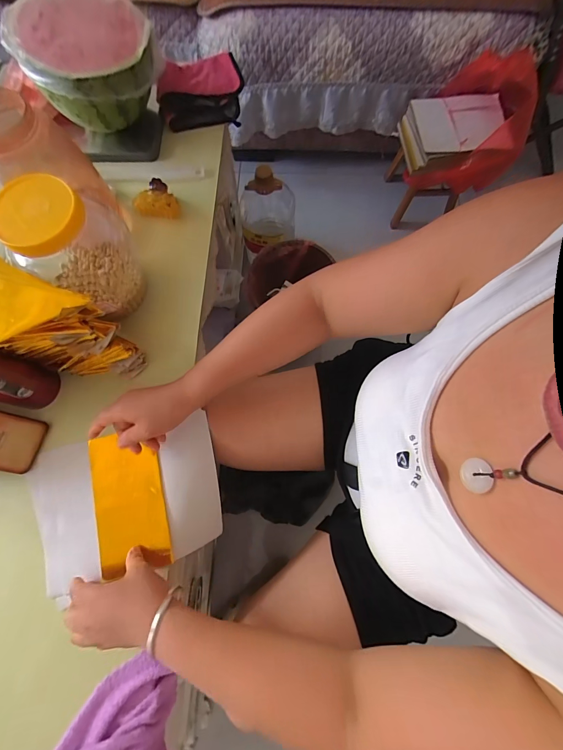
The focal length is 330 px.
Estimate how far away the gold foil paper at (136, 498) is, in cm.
46.3
